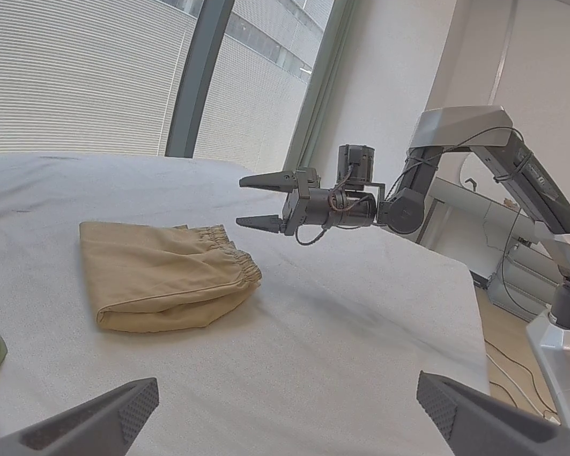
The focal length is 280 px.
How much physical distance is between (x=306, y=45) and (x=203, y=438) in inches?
93.05

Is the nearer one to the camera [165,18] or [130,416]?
[130,416]

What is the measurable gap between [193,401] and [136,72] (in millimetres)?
1455

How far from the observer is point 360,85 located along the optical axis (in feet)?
6.435

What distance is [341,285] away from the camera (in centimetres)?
56.7

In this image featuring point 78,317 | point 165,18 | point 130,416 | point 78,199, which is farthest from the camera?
point 165,18

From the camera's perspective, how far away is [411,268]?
80.6cm

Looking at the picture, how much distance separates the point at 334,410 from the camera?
0.886 feet

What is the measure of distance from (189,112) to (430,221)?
222.9 centimetres

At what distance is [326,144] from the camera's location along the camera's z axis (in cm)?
215.2

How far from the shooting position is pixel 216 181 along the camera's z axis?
1125mm

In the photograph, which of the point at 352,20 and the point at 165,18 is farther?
the point at 352,20

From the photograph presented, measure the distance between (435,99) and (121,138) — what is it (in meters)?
2.194

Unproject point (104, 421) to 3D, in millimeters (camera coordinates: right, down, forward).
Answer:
(-51, 54, 59)

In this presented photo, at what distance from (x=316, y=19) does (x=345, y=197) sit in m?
2.196

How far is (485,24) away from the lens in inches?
75.22

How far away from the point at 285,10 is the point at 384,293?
1945 mm

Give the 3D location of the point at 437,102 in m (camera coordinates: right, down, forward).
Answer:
(1.253, -1.041, 2.014)

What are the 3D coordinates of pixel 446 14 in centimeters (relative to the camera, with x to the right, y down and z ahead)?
(118.9, -158.6, 157.8)

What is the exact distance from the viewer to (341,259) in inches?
27.50

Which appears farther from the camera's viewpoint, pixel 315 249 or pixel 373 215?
pixel 315 249

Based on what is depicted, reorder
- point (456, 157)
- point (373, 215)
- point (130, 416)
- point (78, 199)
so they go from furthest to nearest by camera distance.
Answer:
1. point (456, 157)
2. point (78, 199)
3. point (373, 215)
4. point (130, 416)

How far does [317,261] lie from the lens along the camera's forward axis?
25.14 inches
